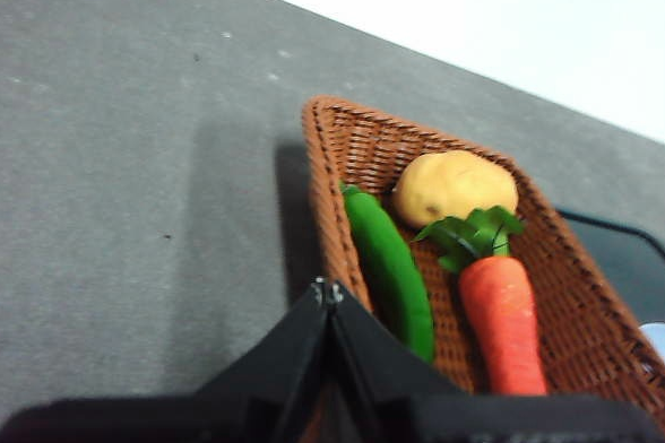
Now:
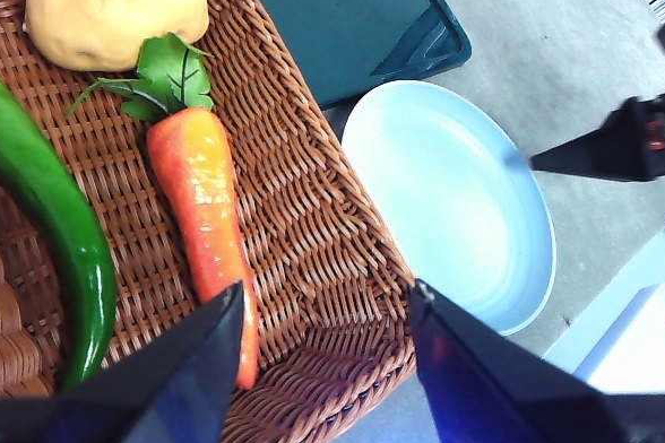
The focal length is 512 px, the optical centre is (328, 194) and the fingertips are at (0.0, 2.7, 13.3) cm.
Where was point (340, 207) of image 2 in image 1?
[642, 377]
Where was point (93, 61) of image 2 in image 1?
[434, 216]
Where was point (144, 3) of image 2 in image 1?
[481, 184]
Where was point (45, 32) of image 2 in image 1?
[411, 190]
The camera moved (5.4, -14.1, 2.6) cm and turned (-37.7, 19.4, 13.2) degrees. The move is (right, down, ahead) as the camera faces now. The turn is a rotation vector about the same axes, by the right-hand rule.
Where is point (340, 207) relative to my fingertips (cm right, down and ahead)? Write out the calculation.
In image 1: (642, 377)
Lens distortion: small
Corrected for the turn = (642, 377) rotated by (37.7, -19.4, -13.2) degrees = (431, -25)
Parallax in y = -25 - 207 = -232 px
Pixels from centre = -25 - 194 = -219 px
Depth = (focal length · move down - pixels from centre · move ahead) / parallax = (512 · (-14.1) - (-219) · 2.6) / (-232) = (-7219.2 - (-569.4)) / (-232) = -6649.8 / (-232) = 28.7 cm
Right of the camera = (x - centre x) · depth / focal length = (340 - 328) · 28.7 / 512 = 0.7 cm
Down from the camera = (y - centre y) · depth / focal length = (207 - 194) · 28.7 / 512 = 0.7 cm
Offset = (right, down, depth) - fingertips = (0.7, 0.7, 28.7) - (0.0, 2.7, 13.3) = (0.7, -2.0, 15.4) cm
Between the fingers? no
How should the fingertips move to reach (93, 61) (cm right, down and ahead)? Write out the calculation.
In image 1: (434, 216)
Lens distortion: small
Corrected for the turn = (434, 216) rotated by (37.7, -19.4, -13.2) degrees = (213, -176)
Parallax in y = -176 - 61 = -237 px
Pixels from centre = -176 - 194 = -370 px
Depth = (focal length · move down - pixels from centre · move ahead) / parallax = (512 · (-14.1) - (-370) · 2.6) / (-237) = (-7219.2 - (-962)) / (-237) = -6257.2 / (-237) = 26.4 cm
Right of the camera = (x - centre x) · depth / focal length = (93 - 328) · 26.4 / 512 = -12.1 cm
Down from the camera = (y - centre y) · depth / focal length = (61 - 194) · 26.4 / 512 = -6.9 cm
Offset = (right, down, depth) - fingertips = (-12.1, -6.9, 26.4) - (0.0, 2.7, 13.3) = (-12.1, -9.6, 13.1) cm
Between the fingers? no
